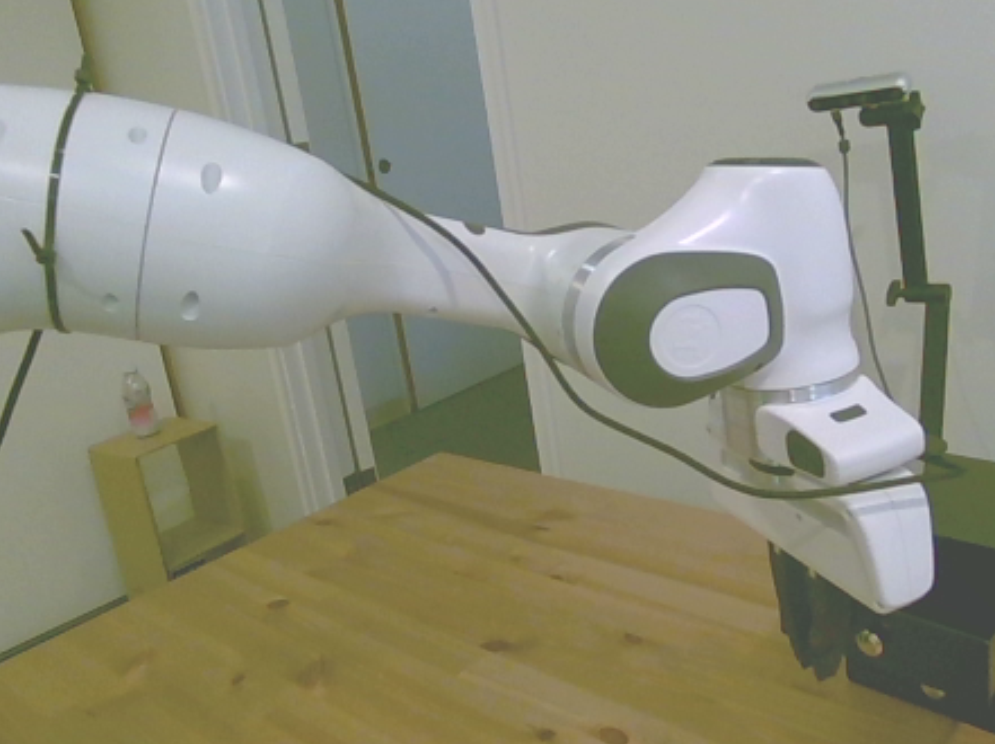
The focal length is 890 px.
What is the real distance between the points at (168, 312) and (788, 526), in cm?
38.5
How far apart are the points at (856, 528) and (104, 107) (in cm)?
42.7
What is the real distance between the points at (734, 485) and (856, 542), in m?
0.133
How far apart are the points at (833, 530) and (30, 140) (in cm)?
44.7
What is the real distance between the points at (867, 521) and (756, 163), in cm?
20.4
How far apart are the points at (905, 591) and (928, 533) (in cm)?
3.5
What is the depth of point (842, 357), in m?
0.519
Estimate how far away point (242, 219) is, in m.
0.379
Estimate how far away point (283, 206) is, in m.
0.389
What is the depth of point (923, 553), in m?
0.492
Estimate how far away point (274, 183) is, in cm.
38.9
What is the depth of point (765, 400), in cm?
52.3
